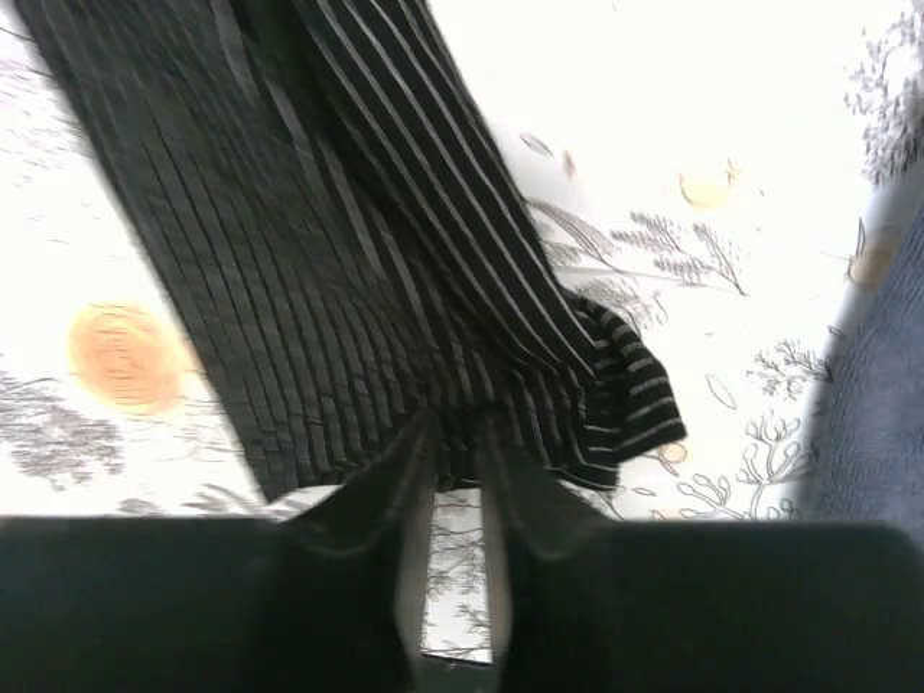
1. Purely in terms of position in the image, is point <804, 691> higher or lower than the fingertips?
Lower
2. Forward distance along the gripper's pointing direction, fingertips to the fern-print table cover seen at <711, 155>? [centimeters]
4.3 centimeters
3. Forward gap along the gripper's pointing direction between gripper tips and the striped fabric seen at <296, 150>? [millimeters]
41 millimeters
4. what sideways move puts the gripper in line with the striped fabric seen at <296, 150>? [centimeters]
3.8 centimeters left
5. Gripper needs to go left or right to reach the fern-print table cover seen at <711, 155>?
Right
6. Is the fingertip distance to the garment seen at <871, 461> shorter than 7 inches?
Yes
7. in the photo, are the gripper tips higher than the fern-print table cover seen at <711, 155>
No
